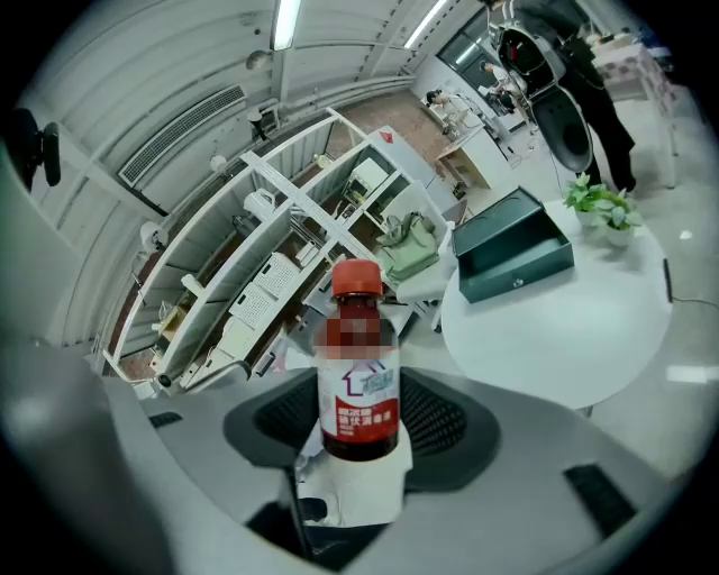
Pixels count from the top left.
- What's the z-distance of the point at column 411, row 227 from the camera?
- about 43.1 inches
- which is deeper the point at column 489, row 373 or the point at column 279, row 365
- the point at column 279, row 365
- How far is the point at column 411, row 227 away from the point at column 262, row 180?
- about 52.2 inches
- Is the distance from the camera to the point at column 212, row 218 smaller than the distance from the camera to the point at column 262, row 180? (yes/no)
- yes
- Relative to the camera, is the point at column 307, row 274 farther off than the point at column 428, row 316? (yes/no)
- no
- Please estimate how far the point at column 279, row 365 lies from the point at column 307, row 274.
- about 24.2 inches
- Distance between the point at column 212, row 218 and the point at column 428, row 316 please
- about 76.3 inches
